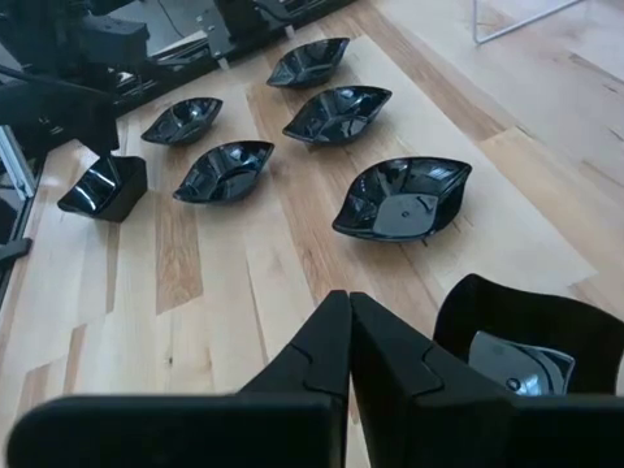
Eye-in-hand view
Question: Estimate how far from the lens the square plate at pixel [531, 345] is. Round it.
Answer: The square plate at pixel [531, 345] sits about 9 in away.

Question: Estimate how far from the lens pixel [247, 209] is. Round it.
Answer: Pixel [247, 209] sits about 16 in away.

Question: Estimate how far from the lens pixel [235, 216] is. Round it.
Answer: Pixel [235, 216] sits about 16 in away.

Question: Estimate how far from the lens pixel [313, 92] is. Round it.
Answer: Pixel [313, 92] sits about 19 in away.

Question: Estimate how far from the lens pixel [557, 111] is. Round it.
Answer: Pixel [557, 111] sits about 14 in away.

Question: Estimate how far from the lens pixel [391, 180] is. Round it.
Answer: Pixel [391, 180] sits about 13 in away.

